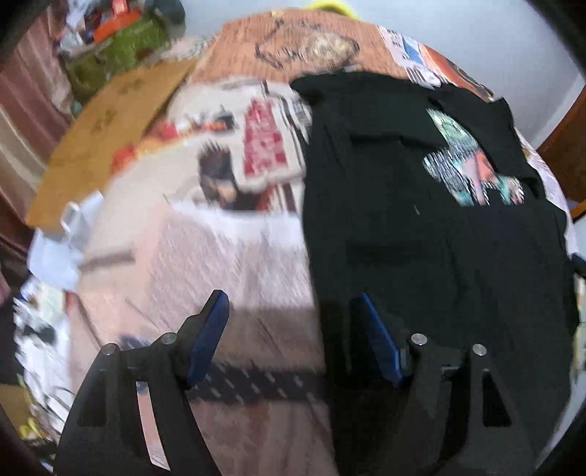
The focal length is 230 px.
The surface at x=292, y=77 is how far from the camera in cm? Just the number.
33.2

What is the distance between the camera and the surface at x=193, y=149 in cm? Just the number.
19.1

In three-dimensional space, how far apart are the surface at x=137, y=171 and the surface at x=285, y=423 in cm? Just the number.
23.6

how far away is the surface at x=430, y=270 from the camera in this shot
Use cm. Just the number.
12.9

